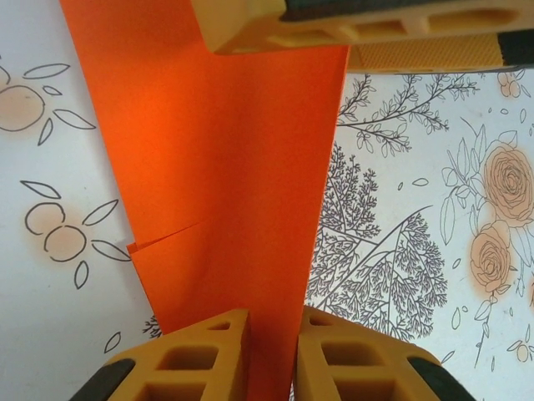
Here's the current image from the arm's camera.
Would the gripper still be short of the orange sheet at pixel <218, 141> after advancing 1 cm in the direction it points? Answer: yes
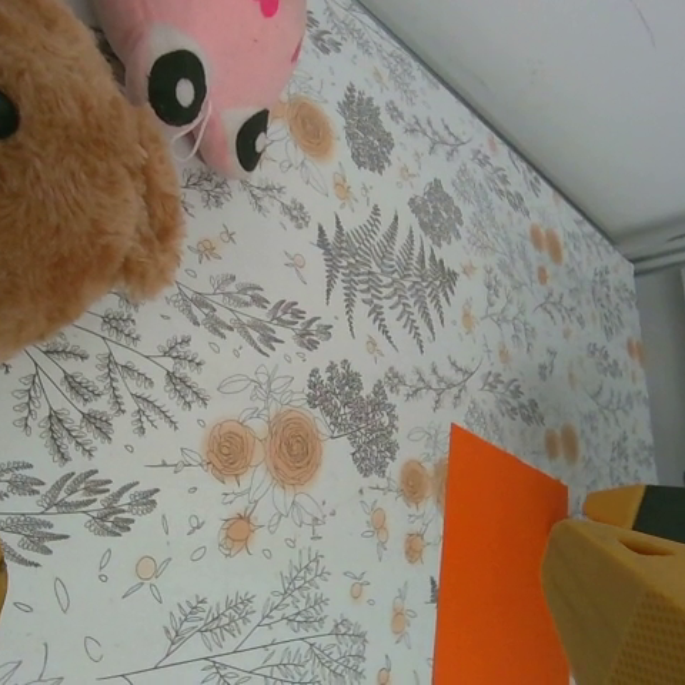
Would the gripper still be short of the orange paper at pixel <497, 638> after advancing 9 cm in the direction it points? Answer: yes
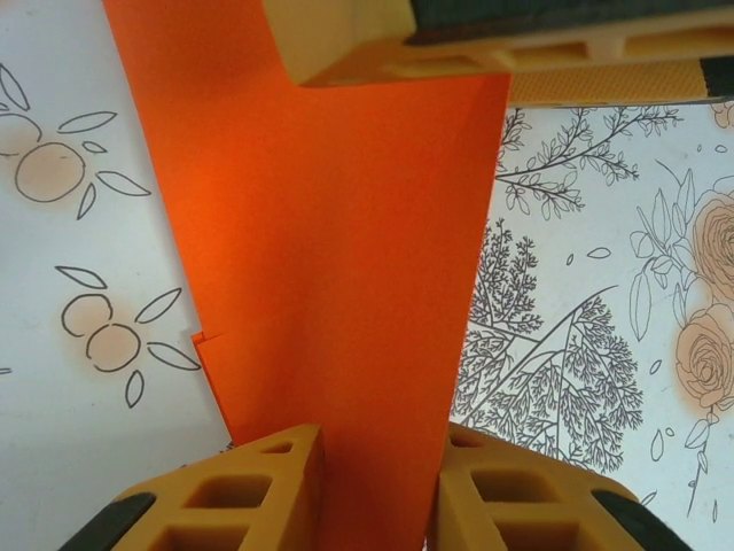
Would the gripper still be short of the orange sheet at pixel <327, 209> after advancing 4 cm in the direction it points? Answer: no
